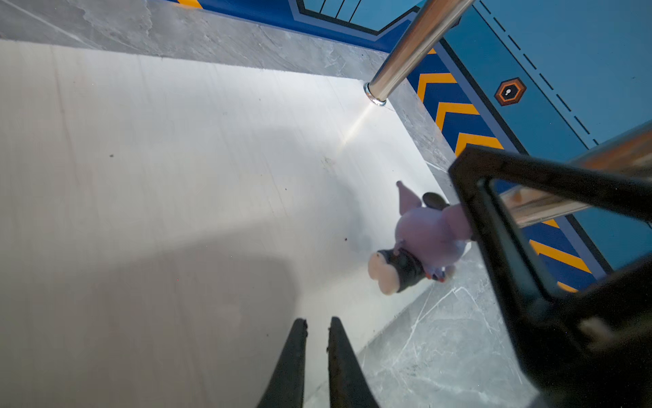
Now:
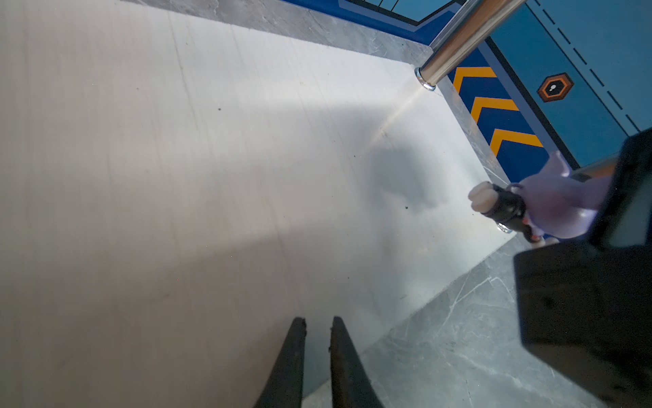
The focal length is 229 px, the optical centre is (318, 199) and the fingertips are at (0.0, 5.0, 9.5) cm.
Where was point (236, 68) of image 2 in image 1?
[140, 104]
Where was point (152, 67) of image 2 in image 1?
[21, 113]
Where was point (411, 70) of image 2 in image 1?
[360, 86]
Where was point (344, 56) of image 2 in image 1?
[281, 78]
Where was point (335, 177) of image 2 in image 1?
[260, 215]
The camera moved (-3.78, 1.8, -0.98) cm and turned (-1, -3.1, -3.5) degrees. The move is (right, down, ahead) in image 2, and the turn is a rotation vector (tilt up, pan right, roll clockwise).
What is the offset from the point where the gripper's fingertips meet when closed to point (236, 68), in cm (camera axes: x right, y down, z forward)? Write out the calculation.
Same point in image 1: (140, 104)
Lens distortion: small
With the camera's turn undone = (140, 104) rotated by (1, 3.1, 3.5) degrees = (164, 93)
Parallax in x = 164 − 236 = -72 px
Pixels from centre = 164 − 318 = -154 px
Depth = (focal length × move right − pixels from centre × move ahead) / parallax = (229 × (-3.78) − (-154) × (-0.98)) / (-72) = (-865.62 − 150.92) / (-72) = -1016.54 / (-72) = 14.1 cm
Right of the camera ≈ -5.1 cm
Down from the camera ≈ -7.5 cm
From the fingertips = (right, down, depth) − fingertips = (-5.1, -7.5, 14.1) − (0.0, 5.0, 9.5) = (-5.1, -12.5, 4.6) cm
Between the fingers? no
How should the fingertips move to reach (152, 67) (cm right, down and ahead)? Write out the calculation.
Same point in image 1: (21, 113)
Lens distortion: small
With the camera's turn undone = (21, 113) rotated by (1, 3.1, 3.5) degrees = (56, 97)
Parallax in x = 56 − 152 = -96 px
Pixels from centre = 56 − 318 = -262 px
Depth = (focal length × move right − pixels from centre × move ahead) / parallax = (229 × (-3.78) − (-262) × (-0.98)) / (-96) = (-865.62 − 256.76) / (-96) = -1122.38 / (-96) = 11.7 cm
Right of the camera ≈ -8.5 cm
Down from the camera ≈ -6.4 cm
From the fingertips = (right, down, depth) − fingertips = (-8.5, -6.4, 11.7) − (0.0, 5.0, 9.5) = (-8.5, -11.4, 2.2) cm
Between the fingers? no
